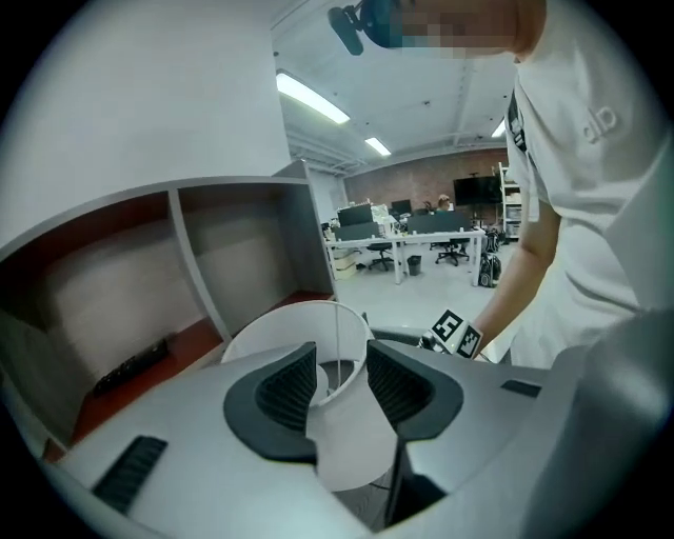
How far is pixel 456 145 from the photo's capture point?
3342 millimetres

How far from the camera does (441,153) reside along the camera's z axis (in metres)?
3.63

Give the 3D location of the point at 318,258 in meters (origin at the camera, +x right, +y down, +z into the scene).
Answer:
(-0.049, -0.020, 0.387)

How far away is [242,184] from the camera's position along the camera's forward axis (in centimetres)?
21.7

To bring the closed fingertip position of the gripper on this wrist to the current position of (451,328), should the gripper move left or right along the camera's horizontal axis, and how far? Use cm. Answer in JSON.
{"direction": "right", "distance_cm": 20.7}

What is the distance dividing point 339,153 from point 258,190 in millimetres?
4592

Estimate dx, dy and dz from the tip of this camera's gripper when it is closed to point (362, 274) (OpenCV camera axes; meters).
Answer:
(0.494, 0.107, 3.129)

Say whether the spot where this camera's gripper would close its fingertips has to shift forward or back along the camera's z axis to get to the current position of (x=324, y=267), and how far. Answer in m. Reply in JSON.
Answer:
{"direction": "forward", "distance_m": 0.279}

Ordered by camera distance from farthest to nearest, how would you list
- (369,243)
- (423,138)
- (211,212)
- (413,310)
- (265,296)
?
(423,138), (369,243), (413,310), (265,296), (211,212)

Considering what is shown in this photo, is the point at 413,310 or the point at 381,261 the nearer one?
the point at 413,310

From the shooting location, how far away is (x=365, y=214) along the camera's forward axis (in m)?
2.57

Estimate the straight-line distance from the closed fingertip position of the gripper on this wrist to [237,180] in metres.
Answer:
0.26

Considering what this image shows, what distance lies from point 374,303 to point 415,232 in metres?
1.21

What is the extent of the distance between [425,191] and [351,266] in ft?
11.20

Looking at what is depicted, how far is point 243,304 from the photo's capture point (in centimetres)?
33.1

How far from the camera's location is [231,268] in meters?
0.31

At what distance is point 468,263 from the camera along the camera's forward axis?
258.8 centimetres

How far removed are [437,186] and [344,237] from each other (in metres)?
3.59

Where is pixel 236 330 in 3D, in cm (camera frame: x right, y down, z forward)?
(-23.0, 14.4, 30.8)

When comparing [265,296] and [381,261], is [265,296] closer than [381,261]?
Yes

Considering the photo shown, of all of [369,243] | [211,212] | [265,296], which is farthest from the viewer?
[369,243]

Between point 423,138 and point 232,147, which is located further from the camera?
point 423,138

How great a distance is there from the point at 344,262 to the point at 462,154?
15.753ft

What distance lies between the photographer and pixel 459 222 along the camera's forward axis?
182.0 centimetres

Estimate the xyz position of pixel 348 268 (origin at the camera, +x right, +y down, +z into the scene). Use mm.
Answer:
(200, 52, 3282)

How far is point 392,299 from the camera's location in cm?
220.1

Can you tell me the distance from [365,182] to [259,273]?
5616 millimetres
